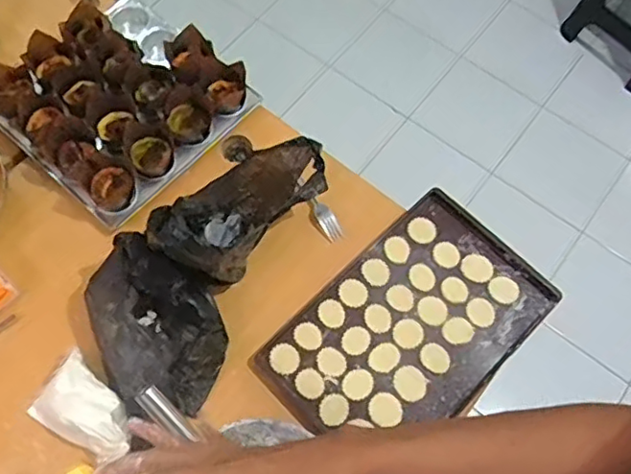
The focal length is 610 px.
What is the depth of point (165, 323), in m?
0.72
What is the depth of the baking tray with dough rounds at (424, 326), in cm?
85.2
